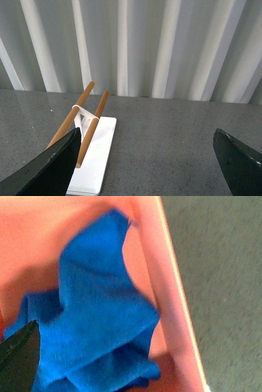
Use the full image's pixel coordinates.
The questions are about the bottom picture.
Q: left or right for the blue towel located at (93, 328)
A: left
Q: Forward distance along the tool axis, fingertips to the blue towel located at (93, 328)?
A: 14.8 centimetres
